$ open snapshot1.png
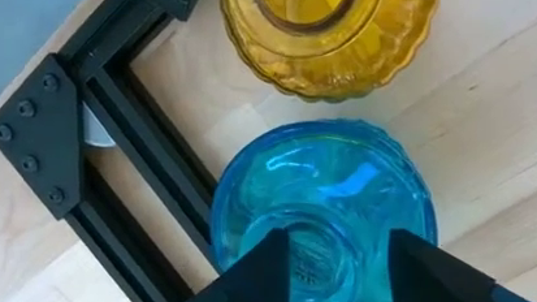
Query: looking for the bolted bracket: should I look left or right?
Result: left
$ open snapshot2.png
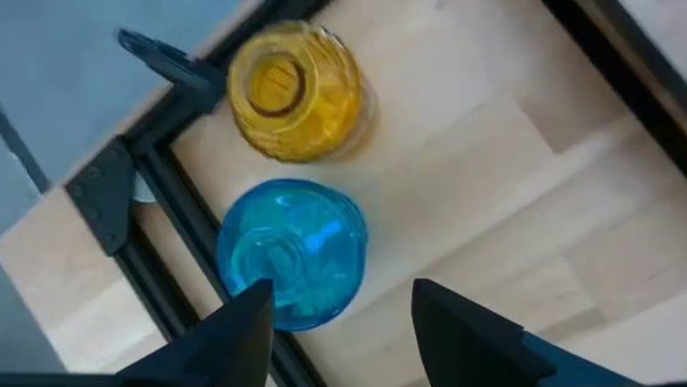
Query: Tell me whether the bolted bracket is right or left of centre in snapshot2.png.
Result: left
